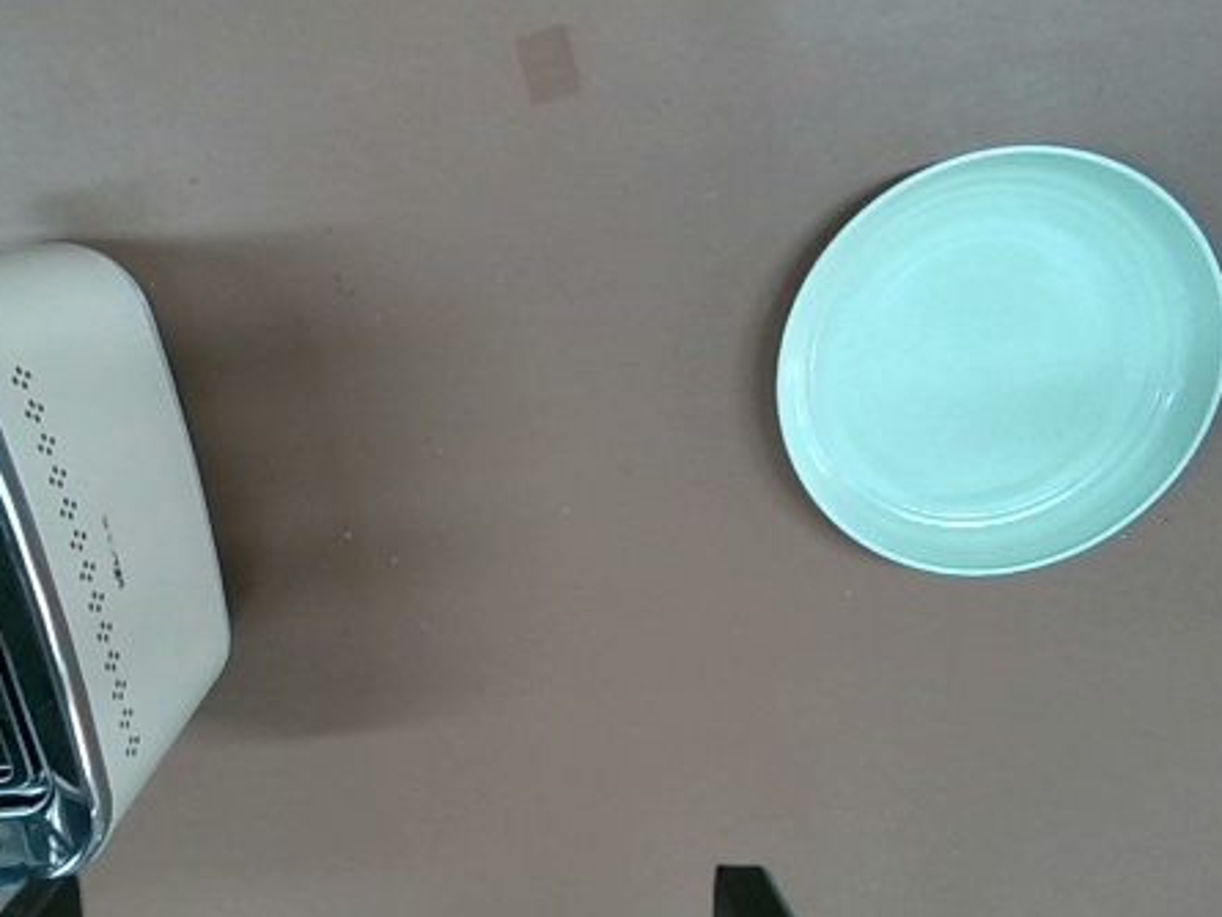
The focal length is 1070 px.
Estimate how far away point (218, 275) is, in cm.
52.7
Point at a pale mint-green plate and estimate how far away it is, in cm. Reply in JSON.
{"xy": [1003, 344], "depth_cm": 49.7}
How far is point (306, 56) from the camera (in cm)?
49.0
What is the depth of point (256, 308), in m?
0.530
